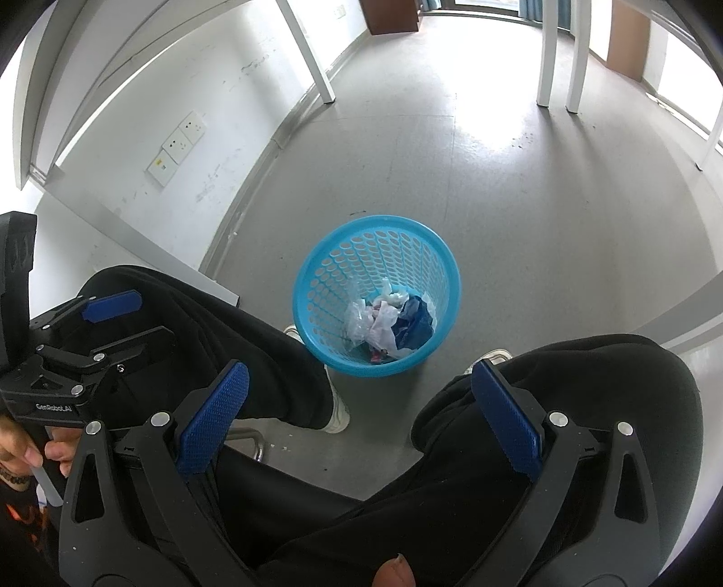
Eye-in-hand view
which is deeper pixel (355, 264) or pixel (530, 113)
Answer:
Pixel (530, 113).
Taking pixel (395, 260) as the reference, how far behind it is pixel (488, 155) in depth?
Answer:
218 millimetres.
Along the optical axis, what's the offset from pixel (376, 389) to pixel (323, 215)?
Answer:
251 millimetres.
Q: distance between pixel (323, 215) and pixel (355, 264)?
Answer:
353 millimetres.
